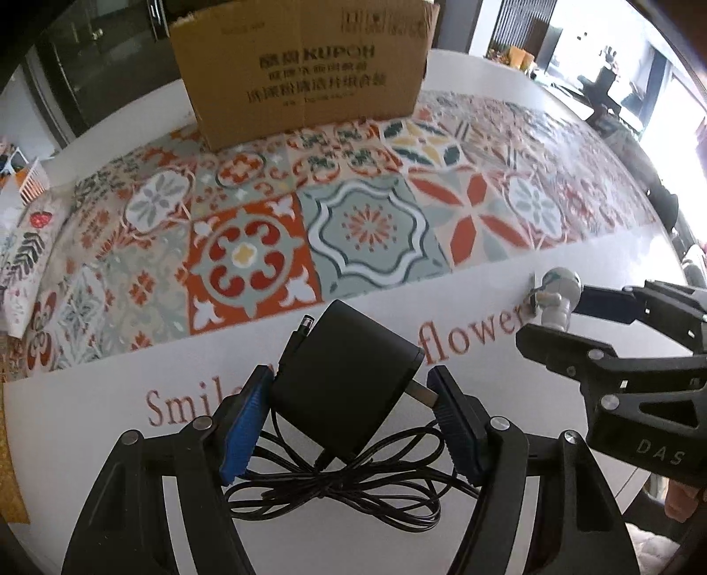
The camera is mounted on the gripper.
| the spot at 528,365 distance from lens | 16 centimetres |
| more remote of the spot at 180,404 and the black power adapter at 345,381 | the spot at 180,404 |
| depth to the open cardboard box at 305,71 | 17 centimetres |
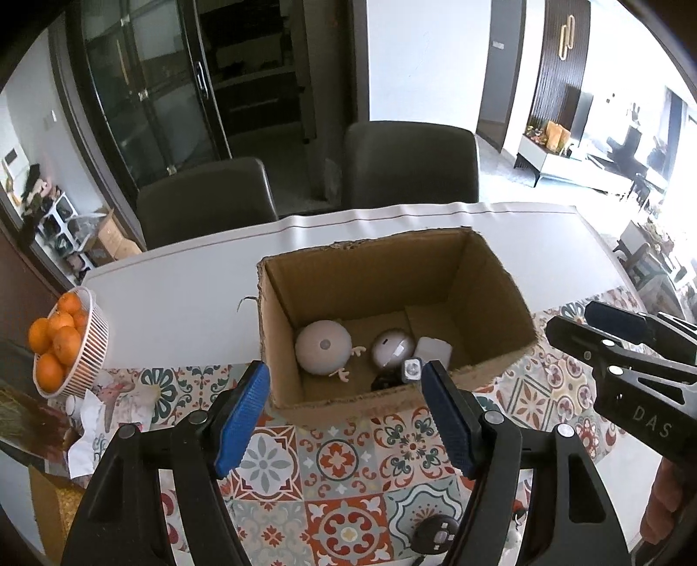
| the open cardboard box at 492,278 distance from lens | 25 centimetres |
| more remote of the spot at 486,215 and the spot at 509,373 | the spot at 486,215 |
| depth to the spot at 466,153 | 59 centimetres |
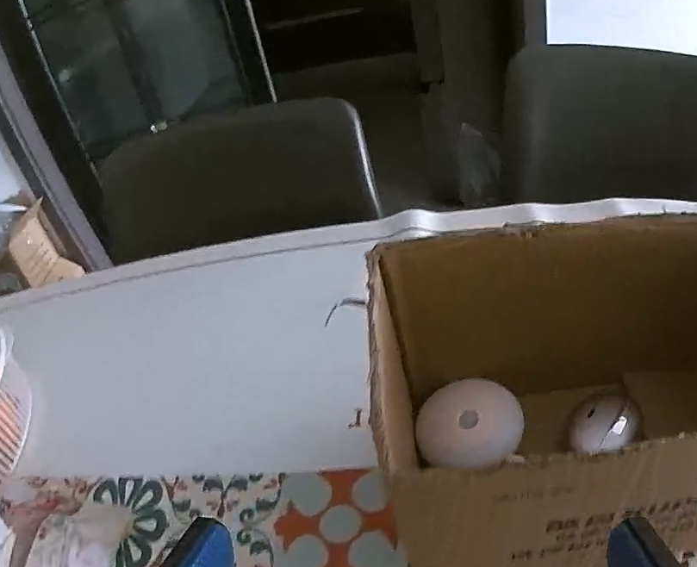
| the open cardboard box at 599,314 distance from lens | 30 centimetres |
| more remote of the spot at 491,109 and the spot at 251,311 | the spot at 491,109 |
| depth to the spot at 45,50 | 132 centimetres |
